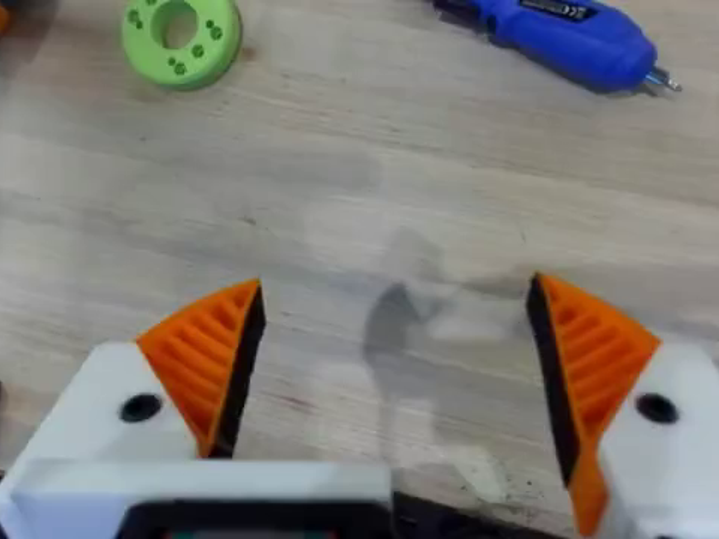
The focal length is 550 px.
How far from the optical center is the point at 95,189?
1.473 ft

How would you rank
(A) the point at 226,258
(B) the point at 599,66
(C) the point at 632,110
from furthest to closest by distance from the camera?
(A) the point at 226,258
(C) the point at 632,110
(B) the point at 599,66

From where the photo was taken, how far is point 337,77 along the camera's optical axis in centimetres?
41.3

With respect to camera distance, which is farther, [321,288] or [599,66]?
[321,288]

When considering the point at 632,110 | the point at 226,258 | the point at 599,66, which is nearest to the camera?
the point at 599,66

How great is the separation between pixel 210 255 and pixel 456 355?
0.203m

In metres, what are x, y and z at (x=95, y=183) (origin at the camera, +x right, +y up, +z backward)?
(-0.212, 0.070, -0.449)

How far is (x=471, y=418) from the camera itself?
1.289 ft

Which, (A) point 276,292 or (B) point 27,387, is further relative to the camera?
(B) point 27,387

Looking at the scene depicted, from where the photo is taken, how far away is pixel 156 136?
440 mm

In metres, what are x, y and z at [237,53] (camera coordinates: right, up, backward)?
(-0.095, 0.169, -0.428)

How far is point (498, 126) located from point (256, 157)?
7.20 inches

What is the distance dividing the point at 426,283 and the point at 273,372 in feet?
0.440

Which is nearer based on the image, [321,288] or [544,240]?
[544,240]

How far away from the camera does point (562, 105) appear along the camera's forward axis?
38.3 cm

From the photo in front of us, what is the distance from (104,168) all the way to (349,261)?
8.46 inches

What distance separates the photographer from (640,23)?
1.226 feet

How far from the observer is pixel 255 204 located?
42.4cm

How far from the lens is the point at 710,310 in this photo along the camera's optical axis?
36.4 centimetres

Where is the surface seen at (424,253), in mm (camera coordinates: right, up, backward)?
(48, 12, -400)

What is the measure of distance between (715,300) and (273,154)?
33.2 centimetres

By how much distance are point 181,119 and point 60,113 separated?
0.106m

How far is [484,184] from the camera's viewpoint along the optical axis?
0.392 m
